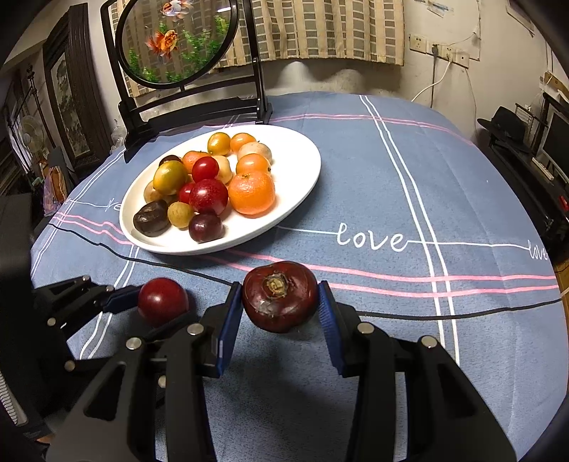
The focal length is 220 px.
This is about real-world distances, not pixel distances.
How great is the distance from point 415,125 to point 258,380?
1.474 ft

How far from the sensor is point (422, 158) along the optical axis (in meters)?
0.250

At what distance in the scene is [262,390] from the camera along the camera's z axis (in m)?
0.117

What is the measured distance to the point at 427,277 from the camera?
0.482ft

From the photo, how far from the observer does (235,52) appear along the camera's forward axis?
65.5 cm

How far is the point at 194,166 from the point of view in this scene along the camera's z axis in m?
0.214

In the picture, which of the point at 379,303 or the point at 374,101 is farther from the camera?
the point at 374,101

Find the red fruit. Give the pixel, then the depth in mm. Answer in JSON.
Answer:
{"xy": [163, 301], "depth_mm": 133}

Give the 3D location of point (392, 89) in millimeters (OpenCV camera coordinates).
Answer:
(520, -671, 768)

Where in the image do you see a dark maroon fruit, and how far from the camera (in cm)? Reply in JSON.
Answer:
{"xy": [280, 297], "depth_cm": 10.5}

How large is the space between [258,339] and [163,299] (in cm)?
7.4

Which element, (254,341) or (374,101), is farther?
(374,101)

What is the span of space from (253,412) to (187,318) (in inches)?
3.35

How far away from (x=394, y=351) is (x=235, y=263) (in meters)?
0.151

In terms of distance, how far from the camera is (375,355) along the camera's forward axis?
6.0 centimetres

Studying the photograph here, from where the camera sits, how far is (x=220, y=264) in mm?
191

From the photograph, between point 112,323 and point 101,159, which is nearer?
point 112,323

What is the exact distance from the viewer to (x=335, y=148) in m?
0.290

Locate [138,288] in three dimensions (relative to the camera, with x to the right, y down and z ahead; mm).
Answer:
(-118, 46, 147)

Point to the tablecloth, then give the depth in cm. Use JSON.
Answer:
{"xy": [373, 199], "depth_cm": 21.3}
